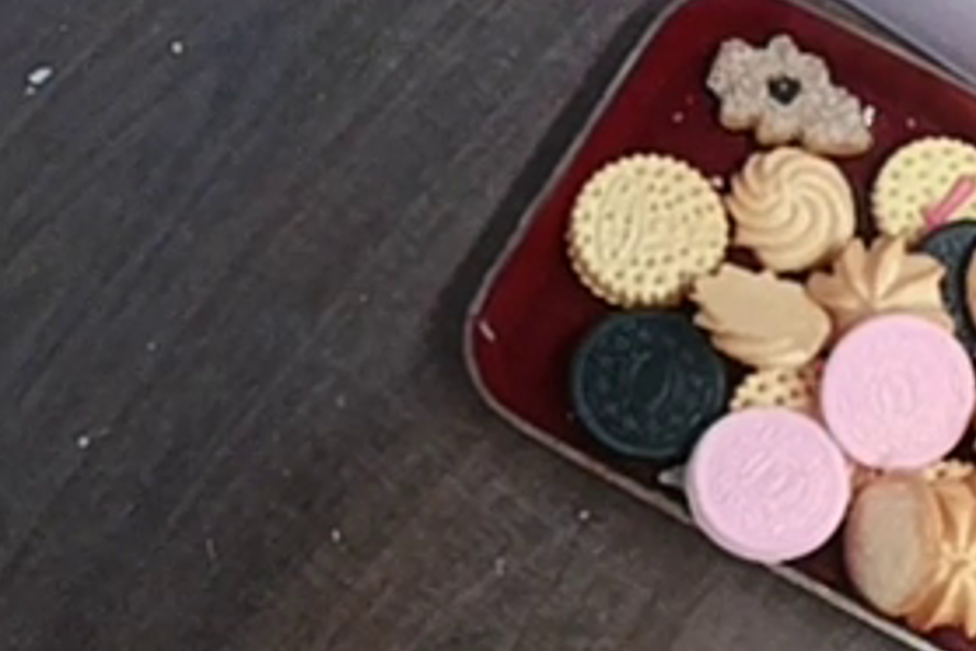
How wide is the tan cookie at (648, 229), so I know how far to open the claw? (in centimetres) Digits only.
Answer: 4.8
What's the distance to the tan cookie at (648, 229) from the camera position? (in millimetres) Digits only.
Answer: 353
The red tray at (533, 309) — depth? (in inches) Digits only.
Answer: 13.9
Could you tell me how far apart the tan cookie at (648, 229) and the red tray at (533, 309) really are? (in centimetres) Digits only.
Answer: 4.2
